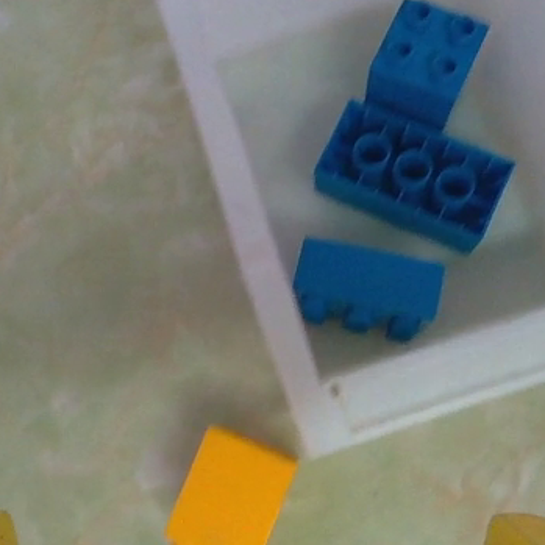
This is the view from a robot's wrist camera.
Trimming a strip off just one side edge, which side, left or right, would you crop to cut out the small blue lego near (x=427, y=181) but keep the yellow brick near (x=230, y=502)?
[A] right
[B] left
[A] right

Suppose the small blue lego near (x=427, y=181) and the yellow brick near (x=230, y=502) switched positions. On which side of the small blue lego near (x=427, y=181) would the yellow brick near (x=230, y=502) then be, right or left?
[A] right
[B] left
[A] right

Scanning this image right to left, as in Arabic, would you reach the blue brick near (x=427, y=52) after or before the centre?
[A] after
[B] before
[B] before

